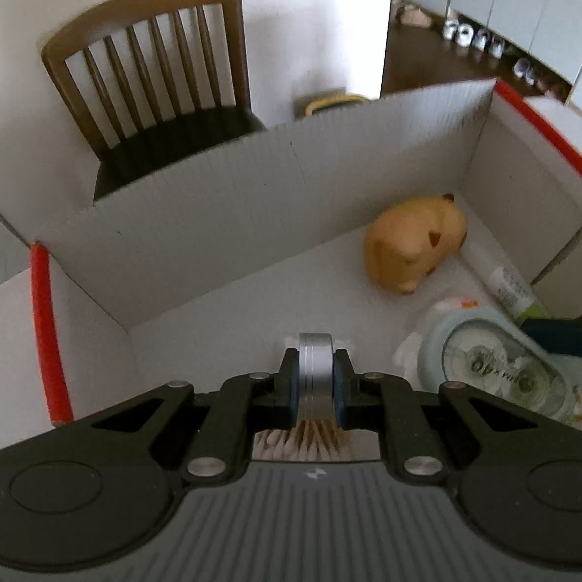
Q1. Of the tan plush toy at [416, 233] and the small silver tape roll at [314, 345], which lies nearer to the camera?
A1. The closer one is the small silver tape roll.

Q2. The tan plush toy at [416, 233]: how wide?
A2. 1.7 inches

